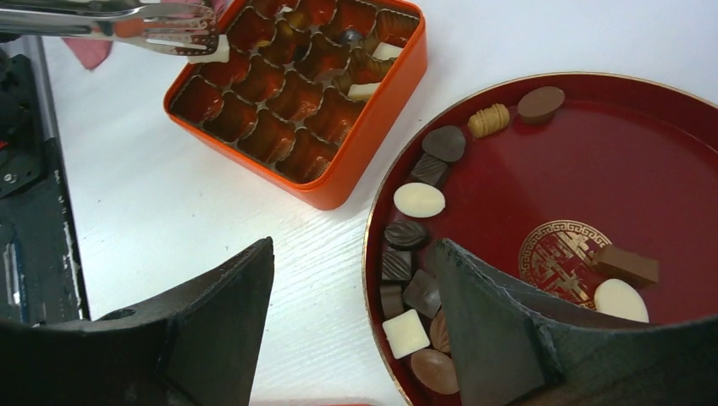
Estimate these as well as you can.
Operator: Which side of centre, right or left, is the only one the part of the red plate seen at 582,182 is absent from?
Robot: Left.
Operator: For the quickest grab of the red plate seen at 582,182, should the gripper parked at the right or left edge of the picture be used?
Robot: Right.
